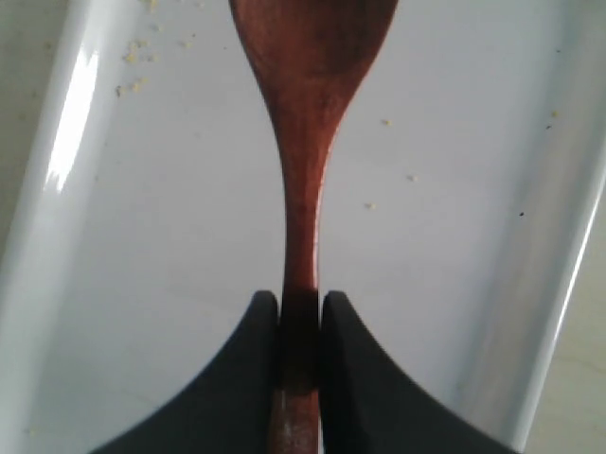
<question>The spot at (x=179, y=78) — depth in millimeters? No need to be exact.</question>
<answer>173mm</answer>
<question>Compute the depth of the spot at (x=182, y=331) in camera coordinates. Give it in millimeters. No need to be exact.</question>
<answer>176mm</answer>
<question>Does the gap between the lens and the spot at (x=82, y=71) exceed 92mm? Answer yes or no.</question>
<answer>yes</answer>
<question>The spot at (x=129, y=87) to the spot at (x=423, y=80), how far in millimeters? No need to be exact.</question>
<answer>110mm</answer>
